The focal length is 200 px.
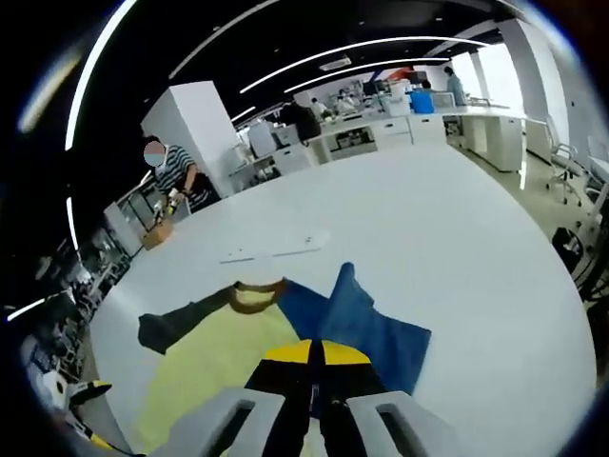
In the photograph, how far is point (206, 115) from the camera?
2205 mm

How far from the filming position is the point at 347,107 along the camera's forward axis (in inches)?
175.69

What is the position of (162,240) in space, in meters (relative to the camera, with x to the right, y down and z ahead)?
(-1.009, -0.043, 1.076)

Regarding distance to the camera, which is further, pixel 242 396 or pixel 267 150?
pixel 267 150

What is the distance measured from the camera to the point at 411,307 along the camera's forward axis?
22.5cm

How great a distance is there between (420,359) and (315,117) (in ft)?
7.889

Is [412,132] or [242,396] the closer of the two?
[242,396]

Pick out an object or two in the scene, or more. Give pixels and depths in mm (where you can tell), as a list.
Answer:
- brown collar [255,298]: 338 mm
- striped shirt [172,170]: 1209 mm
- blue sleeve [377,334]
- pale flat strip [276,246]: 460 mm
- cardboard box [156,233]: 1047 mm

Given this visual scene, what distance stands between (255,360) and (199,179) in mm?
1572

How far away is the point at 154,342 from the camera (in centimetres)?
33.3

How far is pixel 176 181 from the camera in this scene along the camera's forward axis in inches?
49.65

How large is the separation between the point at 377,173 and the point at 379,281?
430 mm

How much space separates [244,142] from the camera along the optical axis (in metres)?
2.300

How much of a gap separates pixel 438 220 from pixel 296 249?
11.45 inches

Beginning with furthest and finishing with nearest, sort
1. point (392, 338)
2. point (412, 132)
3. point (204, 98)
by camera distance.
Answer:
point (204, 98) → point (412, 132) → point (392, 338)

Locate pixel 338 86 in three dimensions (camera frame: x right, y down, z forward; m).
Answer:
(0.737, -4.673, 4.455)

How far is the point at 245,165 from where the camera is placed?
7.507 ft

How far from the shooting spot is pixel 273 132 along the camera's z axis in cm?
209.8
